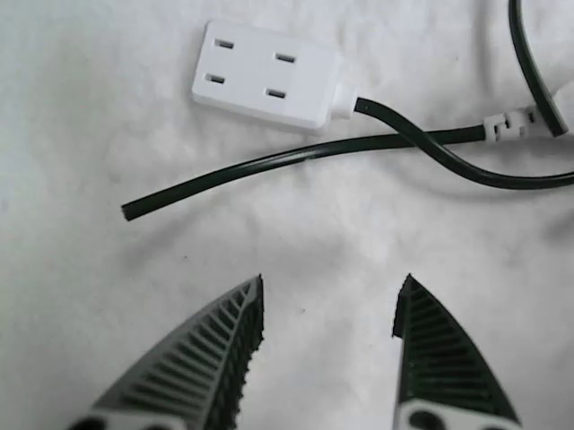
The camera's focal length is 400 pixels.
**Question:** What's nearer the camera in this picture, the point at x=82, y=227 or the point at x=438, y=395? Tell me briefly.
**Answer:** The point at x=438, y=395, I think.

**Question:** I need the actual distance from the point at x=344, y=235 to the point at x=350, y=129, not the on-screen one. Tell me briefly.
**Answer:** I'd say 3.9 centimetres.

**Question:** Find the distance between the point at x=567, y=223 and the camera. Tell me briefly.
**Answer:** Roughly 13.8 centimetres.

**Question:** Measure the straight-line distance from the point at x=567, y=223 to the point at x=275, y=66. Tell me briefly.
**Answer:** Close to 11.1 centimetres.

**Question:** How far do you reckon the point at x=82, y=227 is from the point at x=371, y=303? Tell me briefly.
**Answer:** Straight line: 12.0 centimetres.

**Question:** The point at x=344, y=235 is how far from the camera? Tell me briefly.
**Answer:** 15.0 centimetres or so.

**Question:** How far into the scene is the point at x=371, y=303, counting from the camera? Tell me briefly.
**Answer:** 14.9 centimetres from the camera.

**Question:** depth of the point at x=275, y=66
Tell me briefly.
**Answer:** Estimated at 13.3 centimetres.

